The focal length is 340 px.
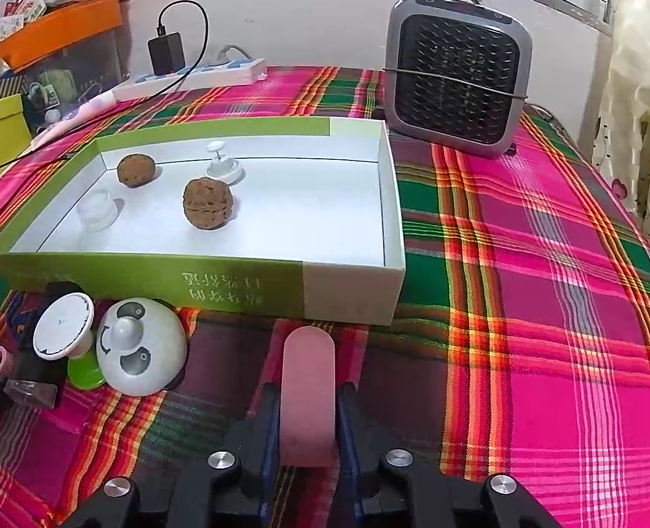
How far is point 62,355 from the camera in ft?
0.326

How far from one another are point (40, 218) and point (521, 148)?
0.436 m

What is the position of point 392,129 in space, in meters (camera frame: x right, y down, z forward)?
(0.062, -0.123, 0.291)

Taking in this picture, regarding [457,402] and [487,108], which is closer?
[457,402]

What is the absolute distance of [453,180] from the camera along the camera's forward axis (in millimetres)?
235

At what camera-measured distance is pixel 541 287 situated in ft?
0.545

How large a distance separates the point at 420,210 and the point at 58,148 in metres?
0.441

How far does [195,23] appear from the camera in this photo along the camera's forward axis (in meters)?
0.505

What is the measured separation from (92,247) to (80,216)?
27 millimetres

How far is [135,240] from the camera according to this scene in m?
0.187

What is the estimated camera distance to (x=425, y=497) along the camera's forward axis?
60 millimetres

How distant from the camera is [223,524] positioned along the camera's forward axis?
5.7 centimetres

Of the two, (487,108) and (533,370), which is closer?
(533,370)

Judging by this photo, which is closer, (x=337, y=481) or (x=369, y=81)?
(x=337, y=481)

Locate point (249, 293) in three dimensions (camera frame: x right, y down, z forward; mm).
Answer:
(-31, 12, 137)

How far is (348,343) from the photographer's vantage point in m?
0.140

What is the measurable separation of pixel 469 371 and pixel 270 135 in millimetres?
200
